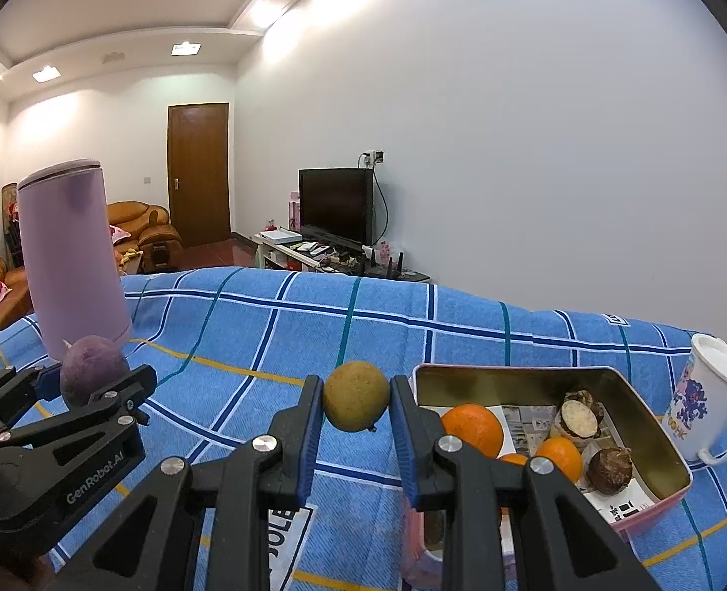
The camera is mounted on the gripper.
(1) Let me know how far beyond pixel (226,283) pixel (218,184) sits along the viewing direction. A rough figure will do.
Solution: 355 centimeters
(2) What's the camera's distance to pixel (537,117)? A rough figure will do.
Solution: 95 centimeters
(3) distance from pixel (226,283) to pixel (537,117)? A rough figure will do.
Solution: 128 centimeters
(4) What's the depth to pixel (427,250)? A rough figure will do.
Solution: 159 centimeters
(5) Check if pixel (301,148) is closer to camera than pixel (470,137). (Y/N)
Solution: N
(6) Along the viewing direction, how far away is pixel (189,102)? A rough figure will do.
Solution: 315 centimeters
